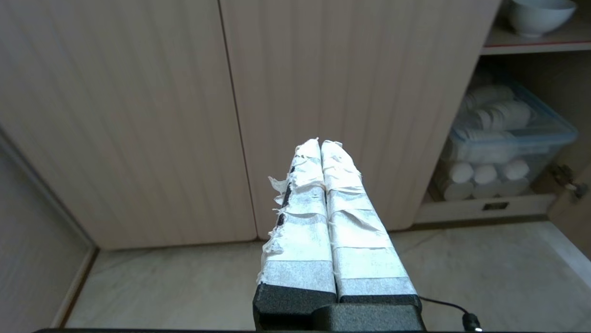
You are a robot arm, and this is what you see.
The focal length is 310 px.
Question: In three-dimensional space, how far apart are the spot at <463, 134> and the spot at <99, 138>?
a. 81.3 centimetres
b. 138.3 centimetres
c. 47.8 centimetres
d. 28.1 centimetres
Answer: a

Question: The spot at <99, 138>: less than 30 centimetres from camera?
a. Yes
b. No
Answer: b

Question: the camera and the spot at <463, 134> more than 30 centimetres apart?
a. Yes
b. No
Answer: a

